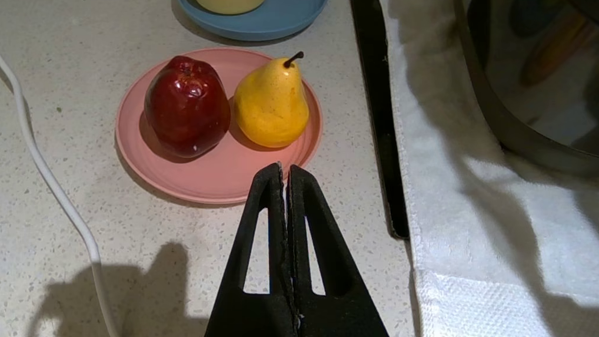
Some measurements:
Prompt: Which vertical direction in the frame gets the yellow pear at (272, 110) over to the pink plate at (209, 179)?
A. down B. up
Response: A

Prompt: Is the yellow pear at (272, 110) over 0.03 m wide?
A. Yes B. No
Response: A

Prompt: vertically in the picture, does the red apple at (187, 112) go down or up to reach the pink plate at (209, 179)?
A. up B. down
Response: B

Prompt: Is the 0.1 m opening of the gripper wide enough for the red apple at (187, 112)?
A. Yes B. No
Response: A

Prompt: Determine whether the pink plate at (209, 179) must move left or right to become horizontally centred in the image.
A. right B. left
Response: A

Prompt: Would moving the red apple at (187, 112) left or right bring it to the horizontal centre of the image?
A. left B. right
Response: B

